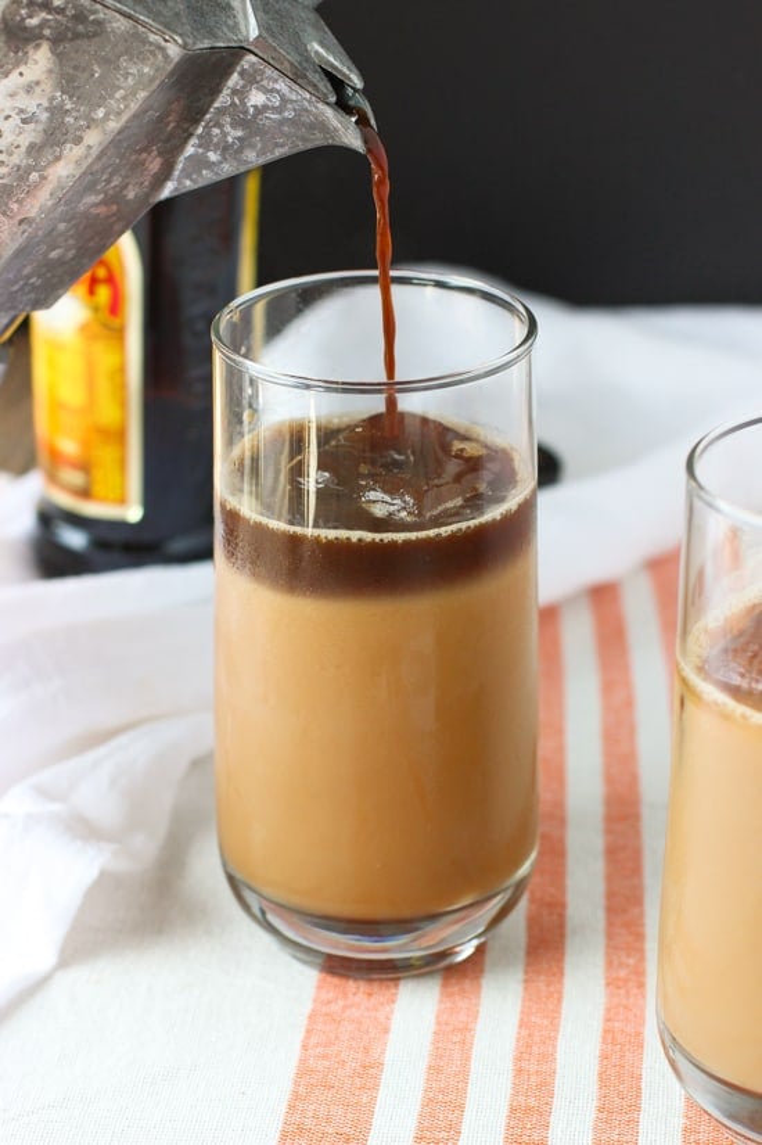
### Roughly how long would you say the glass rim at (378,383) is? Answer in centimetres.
about 6.8cm

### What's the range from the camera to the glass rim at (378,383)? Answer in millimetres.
about 524mm

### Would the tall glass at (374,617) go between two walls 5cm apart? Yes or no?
no

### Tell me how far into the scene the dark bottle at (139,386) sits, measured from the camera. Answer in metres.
about 0.716m

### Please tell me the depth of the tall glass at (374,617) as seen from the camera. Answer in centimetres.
about 54.4cm

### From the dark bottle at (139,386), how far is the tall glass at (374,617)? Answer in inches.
about 7.6in

